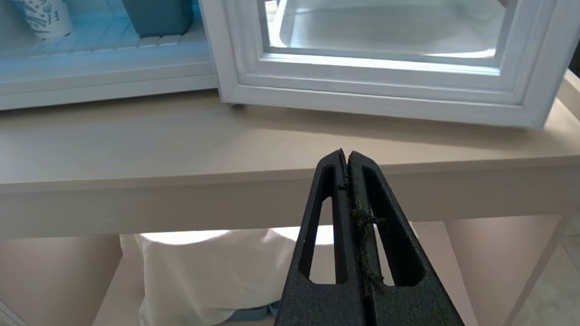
- Tell me if the spot at pixel (180,300) is nearer to the camera than 200 cm.
- yes
- Can you tell how much farther the camera is from the spot at pixel (38,253) than from the spot at pixel (297,62)? Round it.
- 27 cm
- What's the distance to the spot at pixel (399,180) from the camera position? Round it.
- 43 cm
